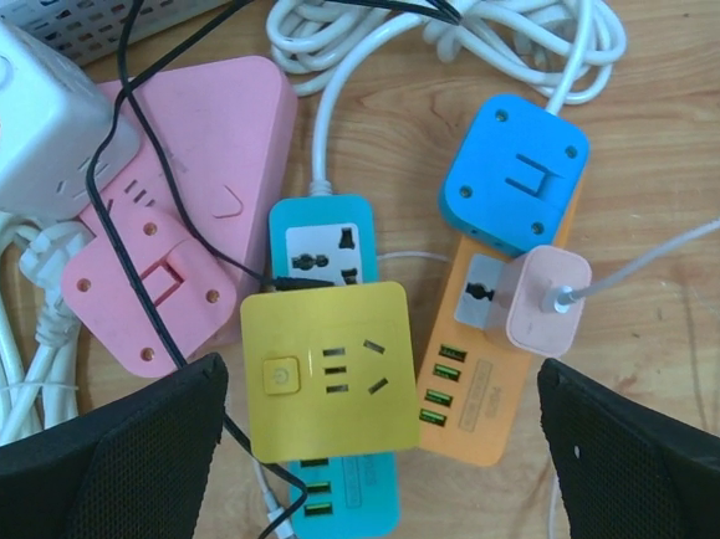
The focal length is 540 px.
Prompt: Scanning this photo from bottom to top, which of the yellow adapter at pixel (333, 403) or the blue adapter at pixel (512, 180) do you reach last?
Response: The blue adapter.

Prompt: In image pixels, stepping by dx = x of the yellow adapter at pixel (333, 403) minus x of the blue adapter at pixel (512, 180) moves you which way, right or left?
Response: Left.

Prompt: For a person standing opposite the camera and facing it, which side of the yellow adapter at pixel (333, 403) is the blue adapter at pixel (512, 180) on from their point of view, left or right?
Response: Left.

